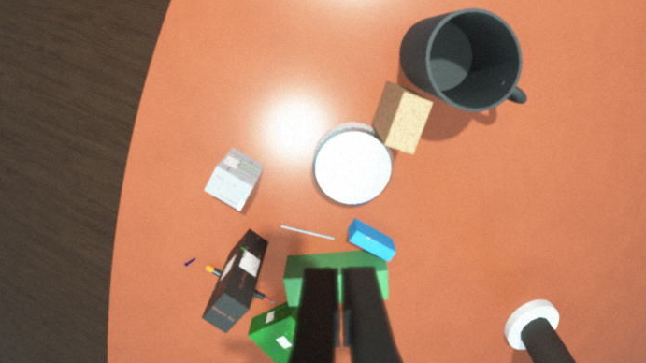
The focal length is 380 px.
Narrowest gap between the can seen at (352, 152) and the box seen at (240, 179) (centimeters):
5 cm
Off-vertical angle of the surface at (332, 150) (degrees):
90°
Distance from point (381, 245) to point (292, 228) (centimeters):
11 cm
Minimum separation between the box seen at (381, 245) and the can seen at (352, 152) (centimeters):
3 cm
